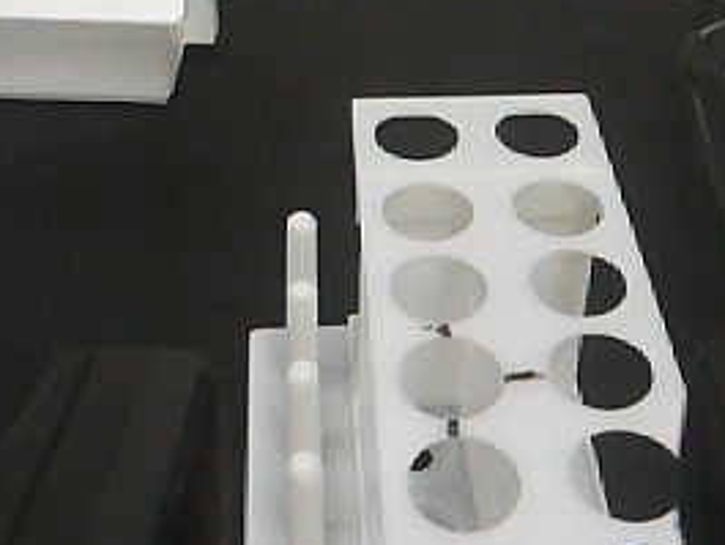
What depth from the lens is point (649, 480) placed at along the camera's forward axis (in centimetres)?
28.7

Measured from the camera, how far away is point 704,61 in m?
0.568

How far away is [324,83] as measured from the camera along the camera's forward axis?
1.816ft

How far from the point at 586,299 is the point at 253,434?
130 mm

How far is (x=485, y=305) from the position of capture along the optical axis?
1.062ft

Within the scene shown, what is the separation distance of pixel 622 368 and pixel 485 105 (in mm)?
101

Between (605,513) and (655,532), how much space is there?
0.010 metres

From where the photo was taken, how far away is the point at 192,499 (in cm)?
10.4

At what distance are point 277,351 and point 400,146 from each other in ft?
0.312

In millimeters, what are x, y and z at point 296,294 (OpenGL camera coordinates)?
(-17, -6, -361)

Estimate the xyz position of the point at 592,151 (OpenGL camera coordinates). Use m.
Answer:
(0.063, 0.032, -0.366)

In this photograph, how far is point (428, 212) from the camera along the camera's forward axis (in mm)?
349

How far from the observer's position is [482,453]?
0.959 feet

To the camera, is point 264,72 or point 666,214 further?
point 264,72

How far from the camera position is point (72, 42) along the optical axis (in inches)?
20.32

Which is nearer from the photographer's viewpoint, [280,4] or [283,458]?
[283,458]

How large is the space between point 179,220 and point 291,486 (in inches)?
7.48

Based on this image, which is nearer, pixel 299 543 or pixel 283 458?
pixel 299 543

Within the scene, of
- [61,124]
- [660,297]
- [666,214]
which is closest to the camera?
[660,297]

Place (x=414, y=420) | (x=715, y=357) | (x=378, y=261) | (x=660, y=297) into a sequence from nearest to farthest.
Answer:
(x=715, y=357) → (x=414, y=420) → (x=378, y=261) → (x=660, y=297)

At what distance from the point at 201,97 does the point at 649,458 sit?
304 mm

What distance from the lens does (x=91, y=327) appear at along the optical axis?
0.453 metres

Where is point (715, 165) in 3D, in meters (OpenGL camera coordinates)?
(0.136, 0.040, -0.516)
